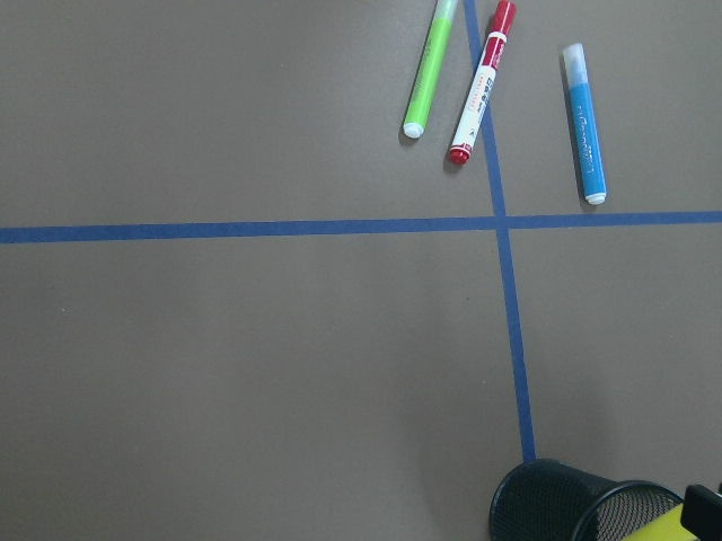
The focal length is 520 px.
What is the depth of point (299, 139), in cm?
37.6
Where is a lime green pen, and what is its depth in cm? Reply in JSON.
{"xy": [434, 50], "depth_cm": 39.8}
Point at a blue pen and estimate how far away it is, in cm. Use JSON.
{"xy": [580, 92], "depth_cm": 41.9}
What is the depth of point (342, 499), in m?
0.340
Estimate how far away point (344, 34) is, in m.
0.398
